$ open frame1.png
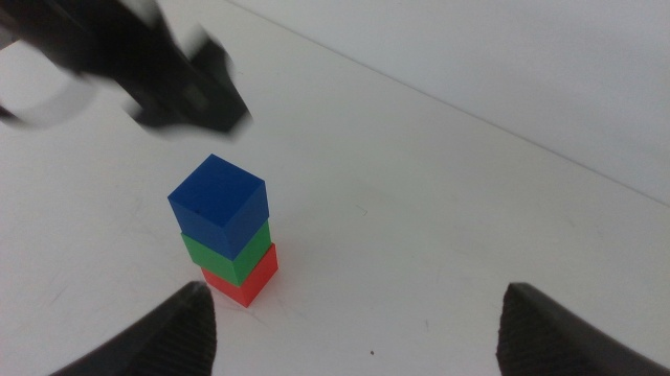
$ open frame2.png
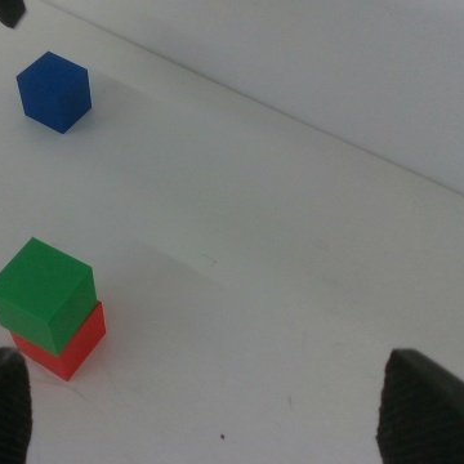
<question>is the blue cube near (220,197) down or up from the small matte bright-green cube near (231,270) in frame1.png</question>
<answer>up</answer>
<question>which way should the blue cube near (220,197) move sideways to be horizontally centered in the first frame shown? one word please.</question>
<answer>right</answer>
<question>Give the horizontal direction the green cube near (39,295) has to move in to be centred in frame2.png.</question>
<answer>right</answer>
